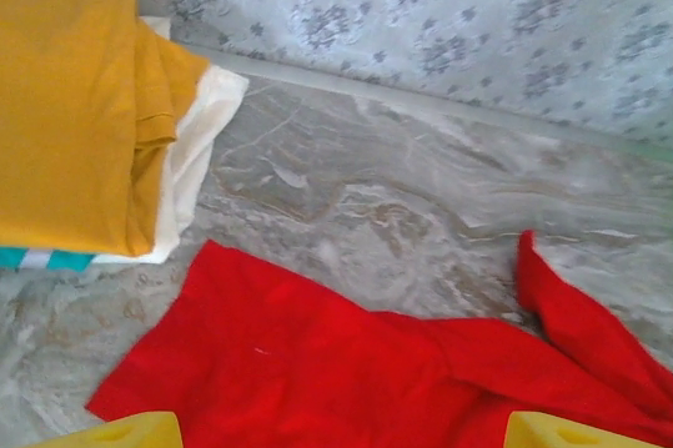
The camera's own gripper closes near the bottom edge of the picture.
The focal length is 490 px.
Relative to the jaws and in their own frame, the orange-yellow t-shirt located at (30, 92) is 19 centimeters to the left, 3 centimeters up and 23 centimeters forward.
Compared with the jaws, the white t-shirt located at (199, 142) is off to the left.
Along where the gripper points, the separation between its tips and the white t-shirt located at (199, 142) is 29 centimeters.
